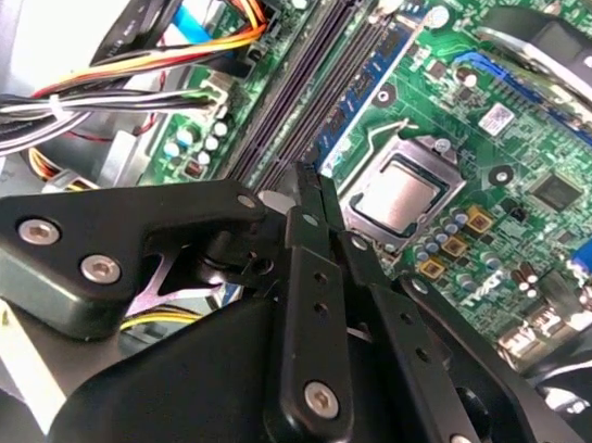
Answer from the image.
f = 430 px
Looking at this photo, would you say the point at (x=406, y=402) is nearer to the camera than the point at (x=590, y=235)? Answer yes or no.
Yes
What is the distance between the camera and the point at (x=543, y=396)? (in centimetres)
I'd say 21.9 cm.
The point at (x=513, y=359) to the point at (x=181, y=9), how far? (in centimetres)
About 27.1 cm.
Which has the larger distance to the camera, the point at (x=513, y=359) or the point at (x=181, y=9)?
It would be the point at (x=513, y=359).
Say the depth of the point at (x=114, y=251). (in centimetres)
Roughly 7.7 cm from the viewpoint.
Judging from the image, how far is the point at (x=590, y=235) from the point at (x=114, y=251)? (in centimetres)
Roughly 25.0 cm.
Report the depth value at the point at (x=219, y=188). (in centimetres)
The point at (x=219, y=188) sits about 11.8 cm away.
